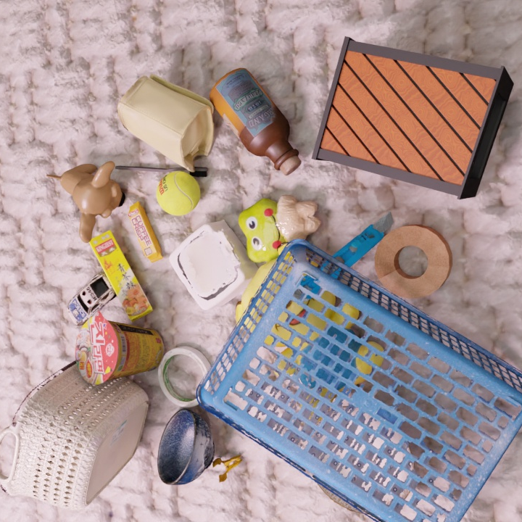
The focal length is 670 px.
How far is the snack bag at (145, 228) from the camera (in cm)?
105.0
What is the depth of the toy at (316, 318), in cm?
90.7
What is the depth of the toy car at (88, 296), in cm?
110.5
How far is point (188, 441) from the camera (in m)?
0.991
